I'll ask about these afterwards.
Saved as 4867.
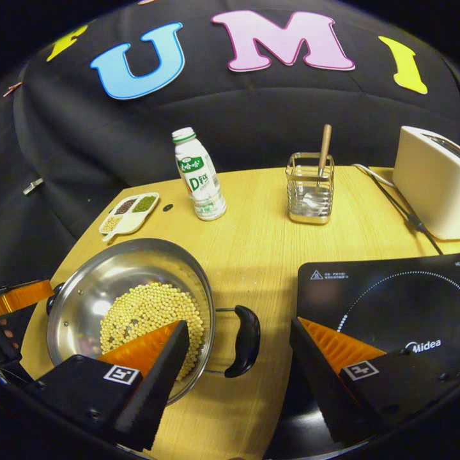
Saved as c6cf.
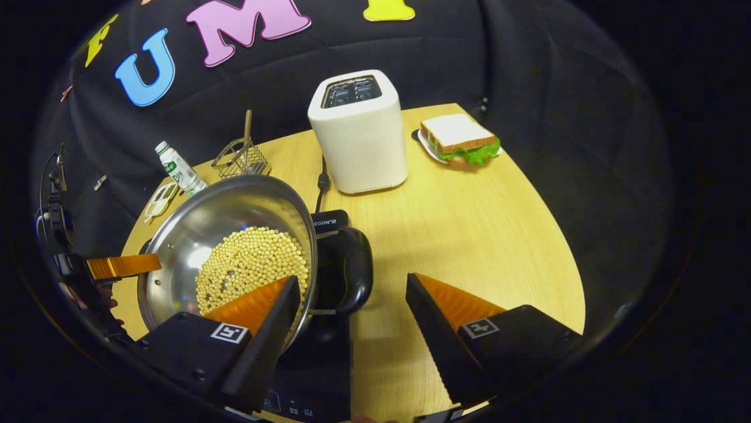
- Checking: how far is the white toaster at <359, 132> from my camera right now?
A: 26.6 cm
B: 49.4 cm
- A: 26.6 cm
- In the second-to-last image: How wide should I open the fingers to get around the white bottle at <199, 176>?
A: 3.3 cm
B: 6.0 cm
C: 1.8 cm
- B: 6.0 cm
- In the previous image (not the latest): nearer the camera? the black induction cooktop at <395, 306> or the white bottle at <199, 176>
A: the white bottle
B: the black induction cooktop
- B: the black induction cooktop
